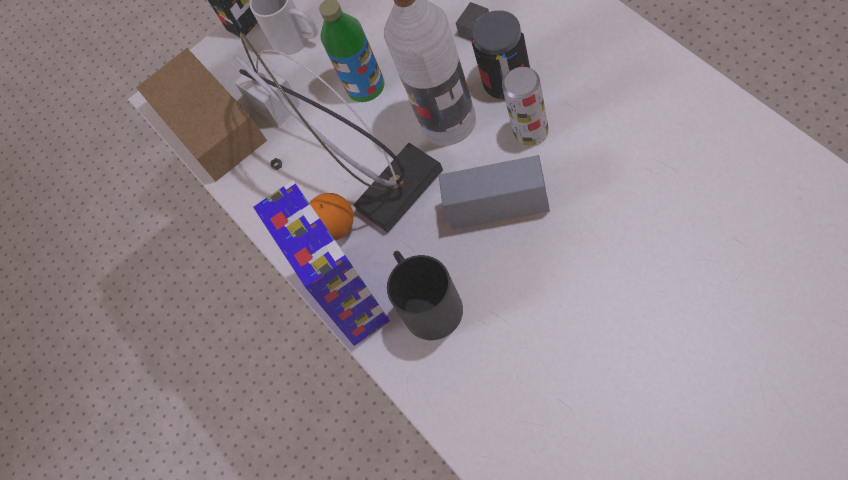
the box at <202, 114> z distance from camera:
1.50 m
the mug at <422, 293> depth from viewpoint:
1.36 m
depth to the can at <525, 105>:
1.33 m
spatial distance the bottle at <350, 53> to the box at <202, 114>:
0.26 m
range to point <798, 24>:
2.40 m
